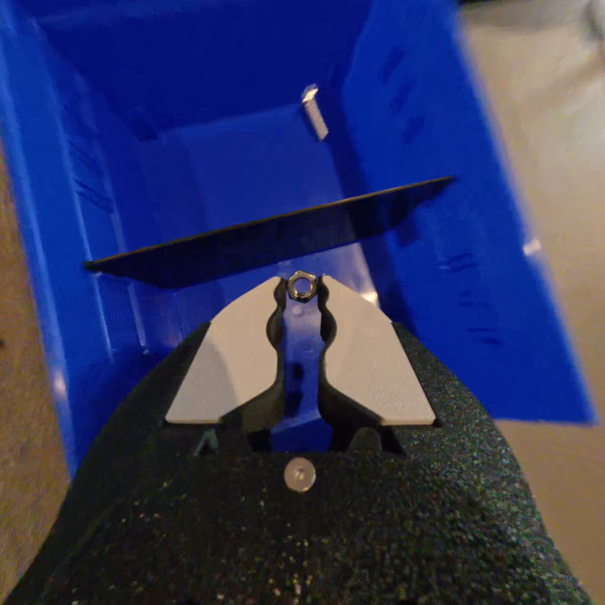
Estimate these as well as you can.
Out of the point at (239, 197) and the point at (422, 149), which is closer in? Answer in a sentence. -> From the camera's viewpoint, the closer of the point at (239, 197) and the point at (422, 149) is the point at (422, 149).
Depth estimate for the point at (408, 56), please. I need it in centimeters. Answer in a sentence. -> The distance between the lens and the point at (408, 56) is 15.2 centimeters.
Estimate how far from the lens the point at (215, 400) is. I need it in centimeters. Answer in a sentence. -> From the viewpoint of this photo, the point at (215, 400) is 6.7 centimeters away.
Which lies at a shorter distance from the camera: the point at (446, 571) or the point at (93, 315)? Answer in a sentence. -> In the comparison between the point at (446, 571) and the point at (93, 315), the closer to the camera is the point at (446, 571).
